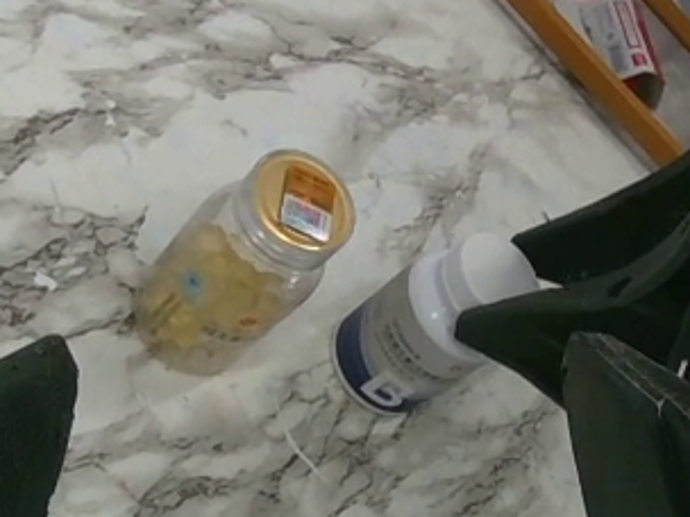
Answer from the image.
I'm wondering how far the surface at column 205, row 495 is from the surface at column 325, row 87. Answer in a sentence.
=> I'd say 9.2 in.
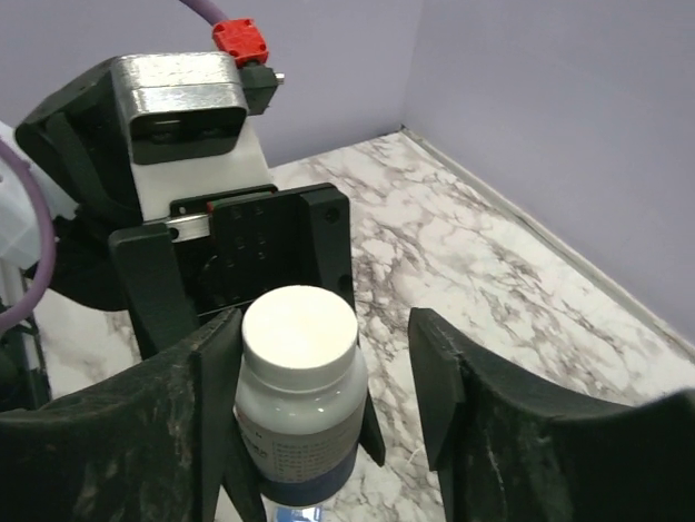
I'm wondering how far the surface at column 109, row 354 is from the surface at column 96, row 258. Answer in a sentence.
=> I'd say 11.8 in.
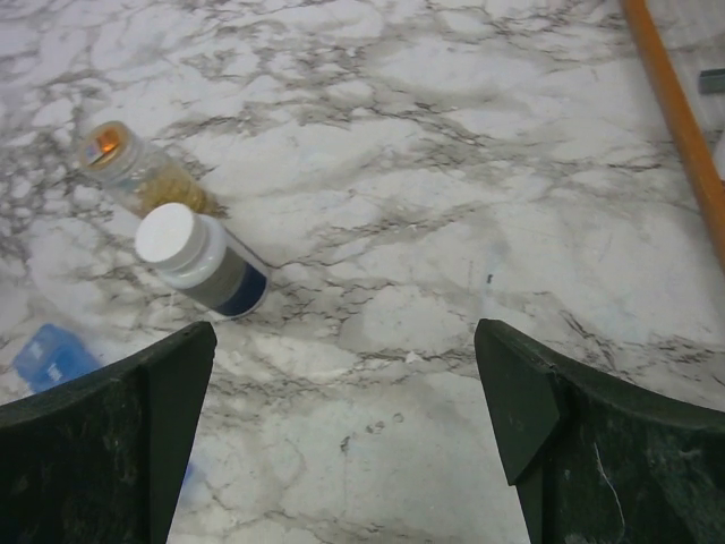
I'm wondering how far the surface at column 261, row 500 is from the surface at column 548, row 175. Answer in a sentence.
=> I'd say 10.9 in.
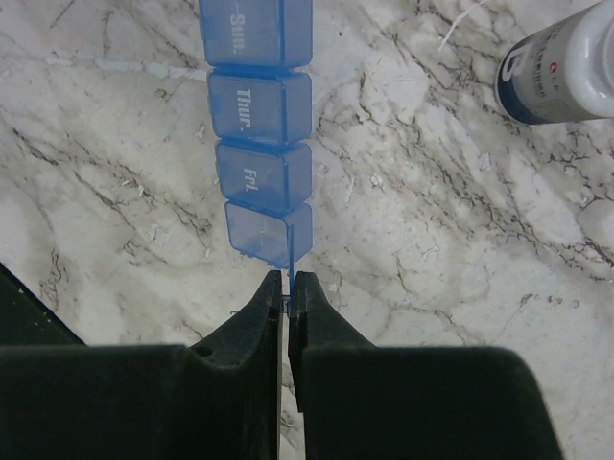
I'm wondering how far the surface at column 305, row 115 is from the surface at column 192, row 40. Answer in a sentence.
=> I'd say 4.2 in.
